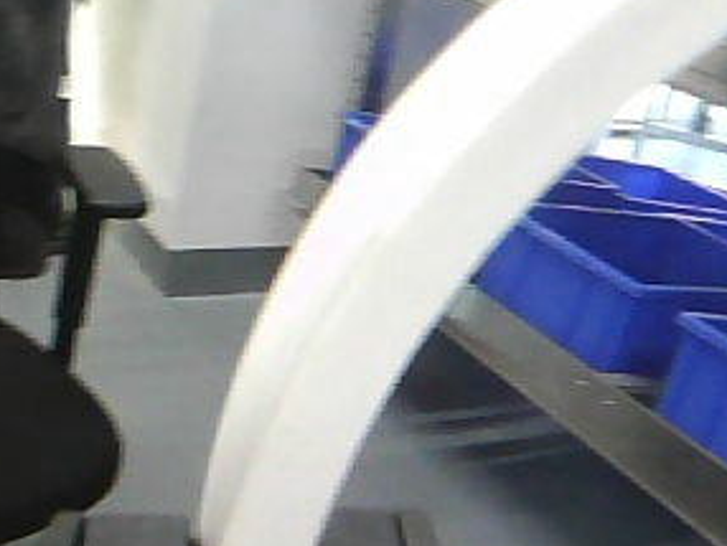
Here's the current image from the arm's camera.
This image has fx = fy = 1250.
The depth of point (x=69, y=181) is 1.5 m.
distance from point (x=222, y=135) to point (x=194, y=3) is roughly 0.3 m
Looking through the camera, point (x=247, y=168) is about 2.6 m away.
